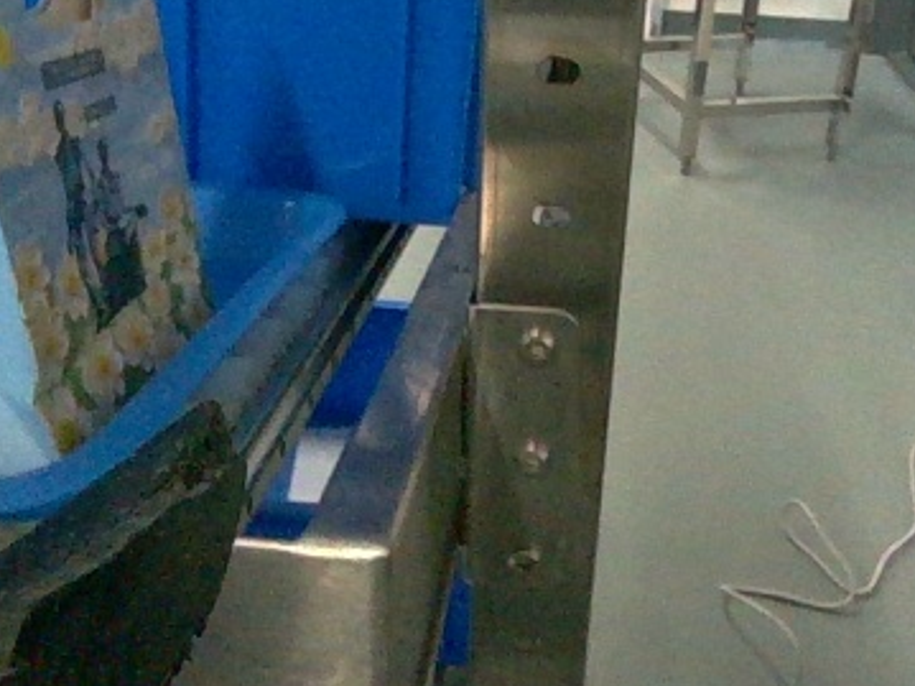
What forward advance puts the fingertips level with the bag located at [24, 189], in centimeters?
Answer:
15.1
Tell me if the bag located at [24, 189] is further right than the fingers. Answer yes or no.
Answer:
No
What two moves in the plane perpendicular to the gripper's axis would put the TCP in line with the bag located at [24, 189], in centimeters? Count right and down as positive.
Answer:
[-15.1, 5.7]
